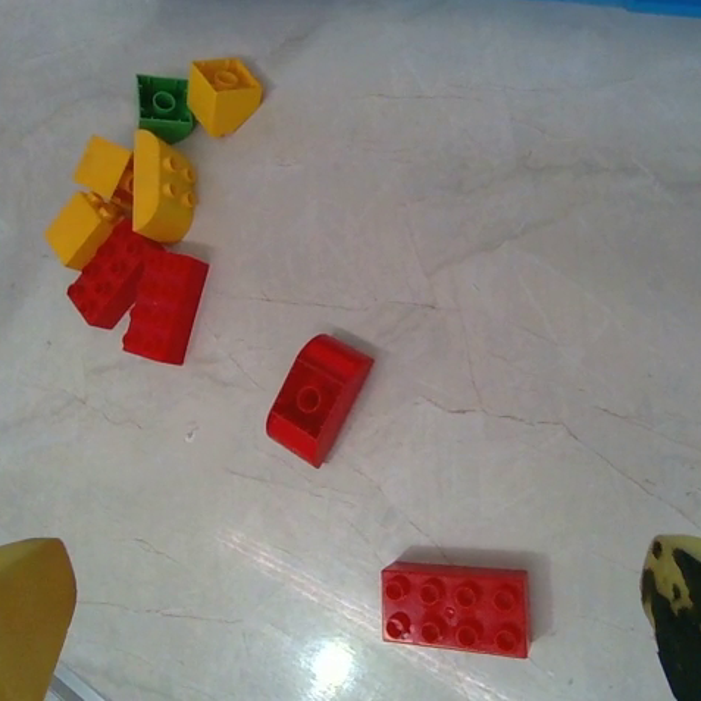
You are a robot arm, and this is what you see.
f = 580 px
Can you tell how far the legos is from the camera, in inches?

~9.9 inches.

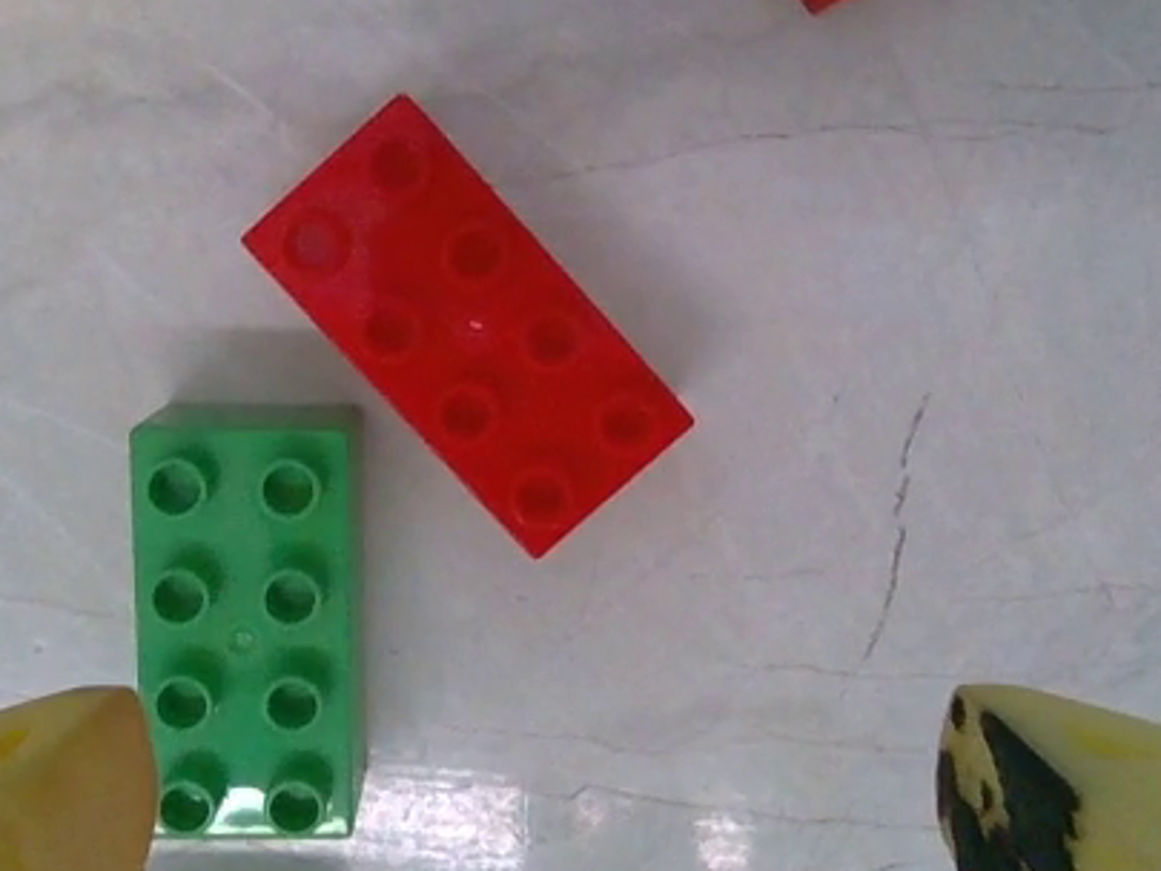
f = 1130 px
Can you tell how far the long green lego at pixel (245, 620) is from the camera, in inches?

~6.5 inches.

